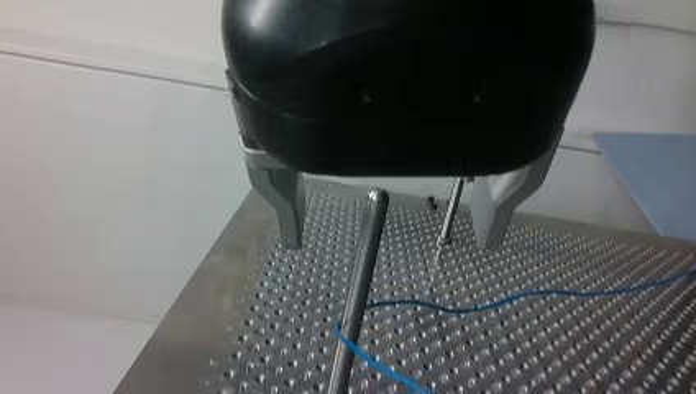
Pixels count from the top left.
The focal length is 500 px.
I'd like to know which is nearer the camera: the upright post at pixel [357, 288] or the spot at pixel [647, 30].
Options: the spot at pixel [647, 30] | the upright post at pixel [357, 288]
the upright post at pixel [357, 288]

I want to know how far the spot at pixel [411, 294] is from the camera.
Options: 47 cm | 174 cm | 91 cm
47 cm

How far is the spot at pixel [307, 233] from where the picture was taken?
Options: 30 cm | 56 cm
56 cm

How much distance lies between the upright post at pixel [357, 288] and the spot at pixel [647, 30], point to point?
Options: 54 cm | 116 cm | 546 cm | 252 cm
116 cm

